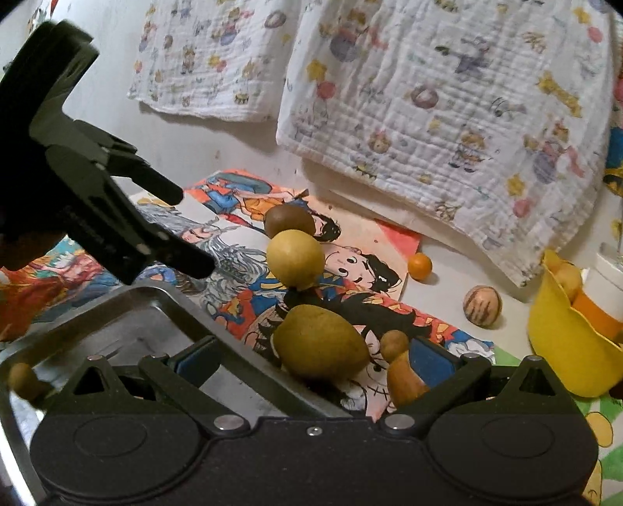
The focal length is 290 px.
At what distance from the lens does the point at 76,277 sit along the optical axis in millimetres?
228

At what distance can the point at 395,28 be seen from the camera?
0.920 feet

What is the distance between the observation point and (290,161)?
1.553 ft

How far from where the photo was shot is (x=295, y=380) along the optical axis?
0.637ft

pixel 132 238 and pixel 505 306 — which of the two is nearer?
pixel 132 238

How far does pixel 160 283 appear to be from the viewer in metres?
0.238

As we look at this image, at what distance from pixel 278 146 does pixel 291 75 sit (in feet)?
0.490

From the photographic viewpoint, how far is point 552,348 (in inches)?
9.31

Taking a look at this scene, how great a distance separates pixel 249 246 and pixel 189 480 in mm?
310

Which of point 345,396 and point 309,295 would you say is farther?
point 309,295

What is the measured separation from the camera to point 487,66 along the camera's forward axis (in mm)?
253

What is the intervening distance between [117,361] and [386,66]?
1.445ft

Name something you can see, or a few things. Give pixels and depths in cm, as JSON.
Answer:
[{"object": "yellow pear", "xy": [295, 258], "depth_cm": 27.7}, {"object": "metal tray", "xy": [129, 311], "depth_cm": 21.7}]

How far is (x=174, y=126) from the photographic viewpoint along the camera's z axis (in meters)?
0.554

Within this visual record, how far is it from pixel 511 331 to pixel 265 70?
52.5cm

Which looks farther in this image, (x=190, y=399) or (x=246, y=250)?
(x=246, y=250)

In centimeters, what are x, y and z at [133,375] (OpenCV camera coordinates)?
(-5.5, 3.3, 7.2)

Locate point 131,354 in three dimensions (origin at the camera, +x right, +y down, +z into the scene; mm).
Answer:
(-142, 67, 185)
